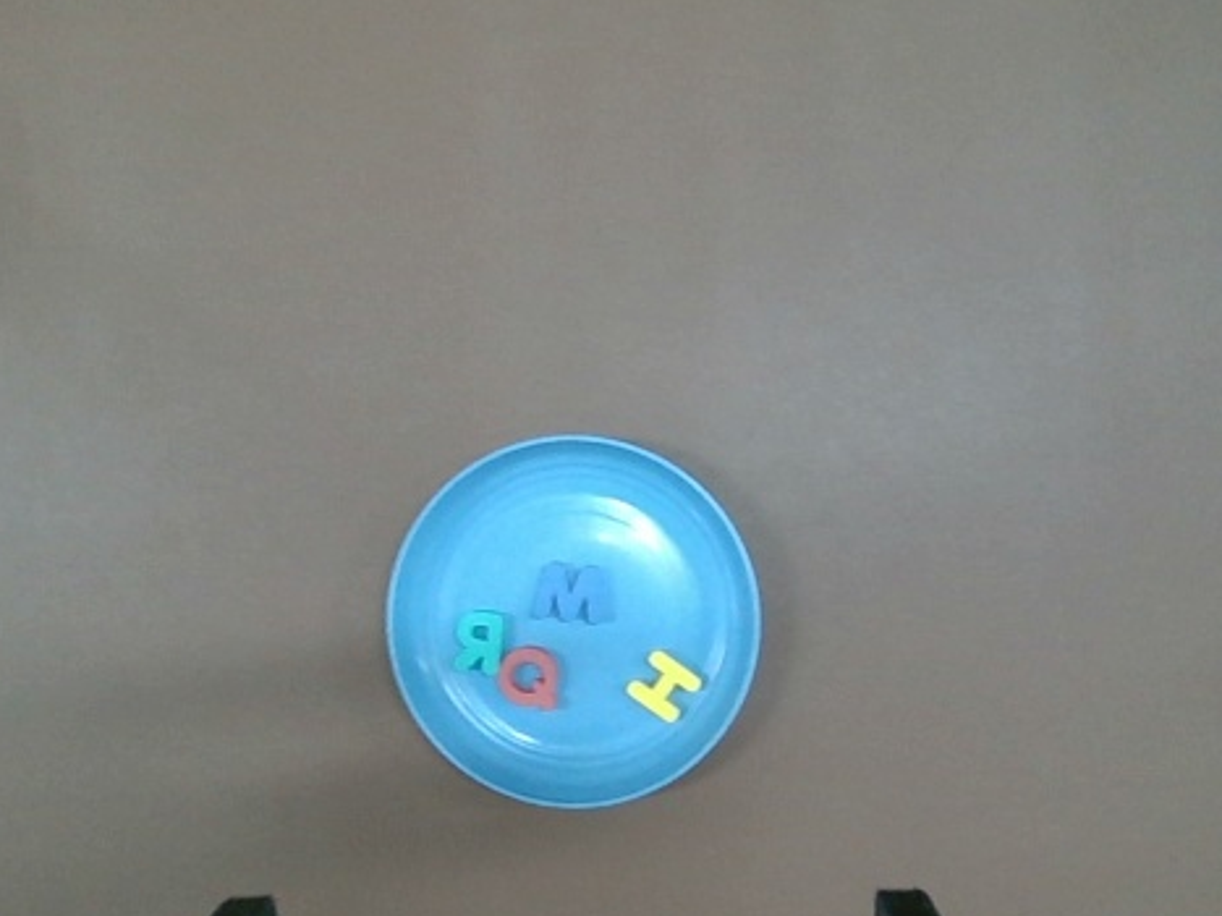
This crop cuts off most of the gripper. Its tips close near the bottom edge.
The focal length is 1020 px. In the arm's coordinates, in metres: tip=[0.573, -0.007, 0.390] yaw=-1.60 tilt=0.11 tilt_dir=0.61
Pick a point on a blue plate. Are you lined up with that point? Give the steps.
Blue plate: pixel (574, 618)
Where the gripper would land: (669, 631)
Gap right in the image ≈ -0.052 m
Gap up in the image ≈ 0.006 m
Image right, in the arm's axes = (cos(yaw), sin(yaw)) = (cos(-1.60), sin(-1.60)) = (-0.029, -1.000)
Image up, in the arm's axes = (-sin(yaw), cos(yaw)) = (1.000, -0.029)
Move = gap right × image right + gap up × image up = -0.052 × (-0.029, -1.000) + 0.006 × (1.000, -0.029) = (0.008, 0.052) m
Target = tip + move = (0.573, -0.007) + (0.008, 0.052) = (0.581, 0.045) m
Distance to move = √(0.008² + 0.052²) = 0.053 m
Lined up (within 0.02 m)? 0.053 ≥ 0.02, so no
